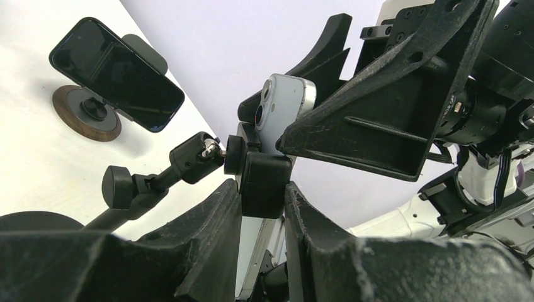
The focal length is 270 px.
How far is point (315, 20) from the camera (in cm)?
68.3
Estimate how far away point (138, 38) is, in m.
0.353
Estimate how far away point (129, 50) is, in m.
0.340
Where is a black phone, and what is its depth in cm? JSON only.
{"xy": [91, 56], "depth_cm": 31.8}
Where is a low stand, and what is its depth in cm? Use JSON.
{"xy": [89, 116], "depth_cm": 36.9}
